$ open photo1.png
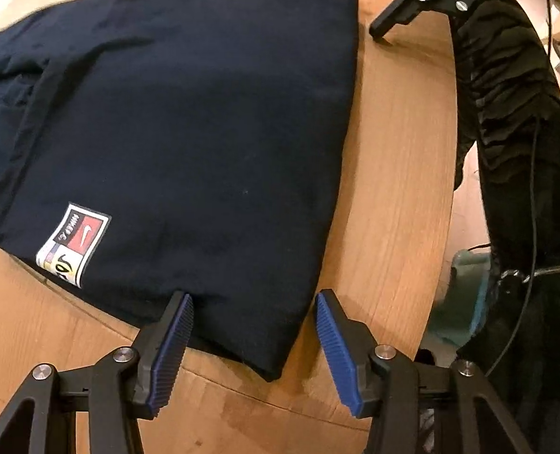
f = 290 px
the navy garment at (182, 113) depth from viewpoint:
0.126 metres
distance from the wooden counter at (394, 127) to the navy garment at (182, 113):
0.108 metres
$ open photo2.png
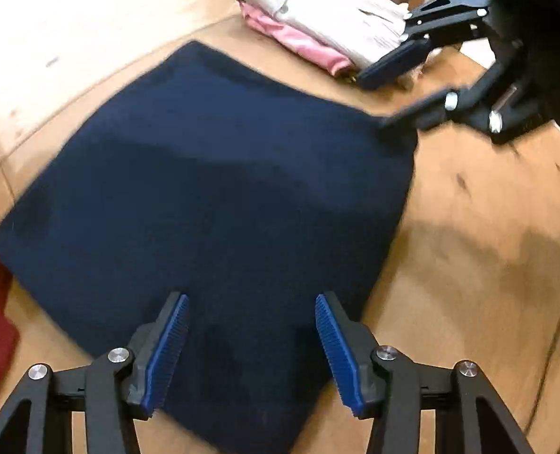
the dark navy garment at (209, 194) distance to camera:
0.171 metres
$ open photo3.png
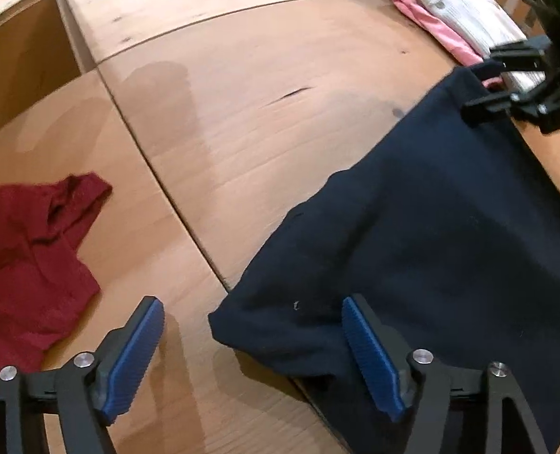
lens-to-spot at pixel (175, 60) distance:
0.162 metres
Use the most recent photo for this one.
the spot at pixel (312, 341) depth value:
0.103 metres
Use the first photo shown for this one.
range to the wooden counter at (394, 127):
0.137 metres
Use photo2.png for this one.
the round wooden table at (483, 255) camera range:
0.185 metres
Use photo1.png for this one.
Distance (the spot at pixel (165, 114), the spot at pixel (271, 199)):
0.067 metres
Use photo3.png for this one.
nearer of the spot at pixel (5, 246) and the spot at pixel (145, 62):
the spot at pixel (5, 246)
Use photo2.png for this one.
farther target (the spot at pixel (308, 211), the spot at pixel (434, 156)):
the spot at pixel (434, 156)
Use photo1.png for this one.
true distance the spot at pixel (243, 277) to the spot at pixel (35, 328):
0.125 metres
